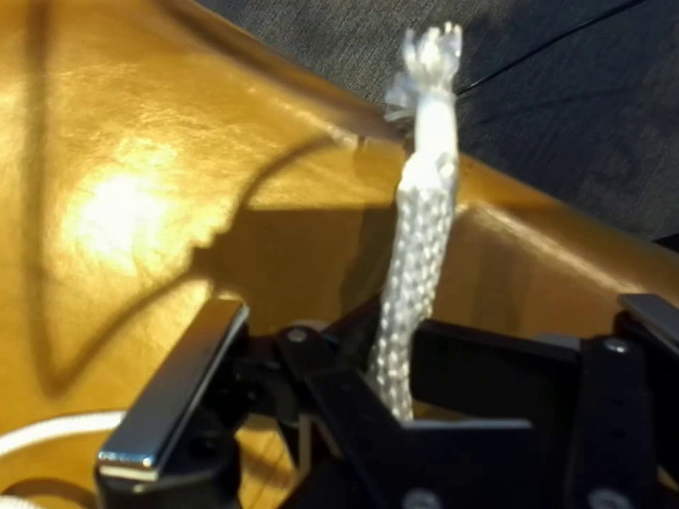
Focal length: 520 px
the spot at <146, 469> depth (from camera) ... 0.080 meters
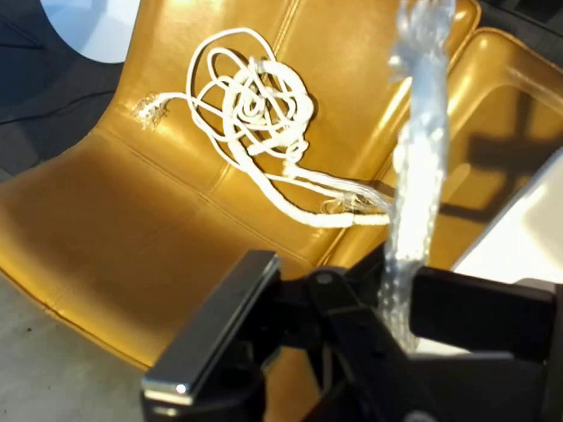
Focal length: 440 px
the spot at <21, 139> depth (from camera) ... 1.832 meters
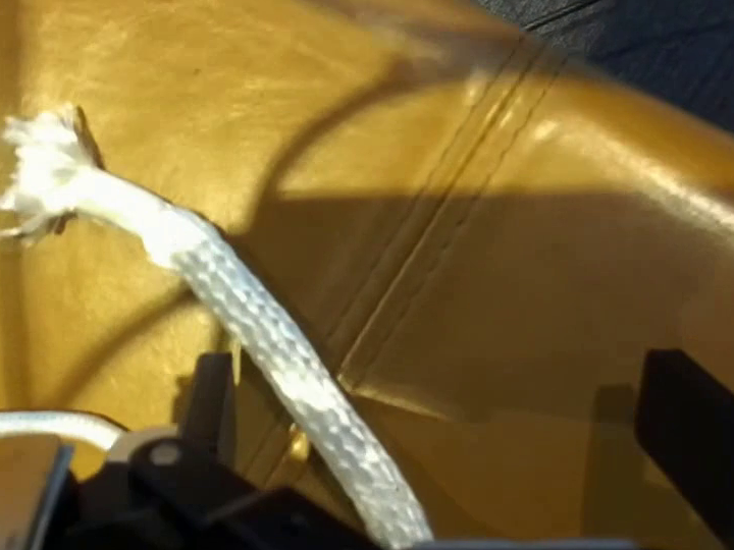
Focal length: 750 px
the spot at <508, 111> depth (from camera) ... 0.184 meters
